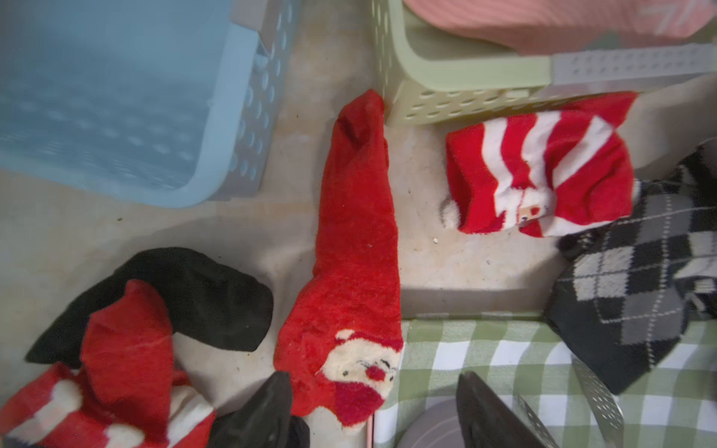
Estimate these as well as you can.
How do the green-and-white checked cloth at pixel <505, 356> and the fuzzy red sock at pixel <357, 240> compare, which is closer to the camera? The fuzzy red sock
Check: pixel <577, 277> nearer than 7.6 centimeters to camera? Nope
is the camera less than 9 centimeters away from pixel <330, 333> Nope
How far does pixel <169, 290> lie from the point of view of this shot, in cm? Approx. 14 centimeters
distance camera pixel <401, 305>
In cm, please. Approx. 19 centimeters
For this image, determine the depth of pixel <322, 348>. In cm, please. Approx. 15 centimeters
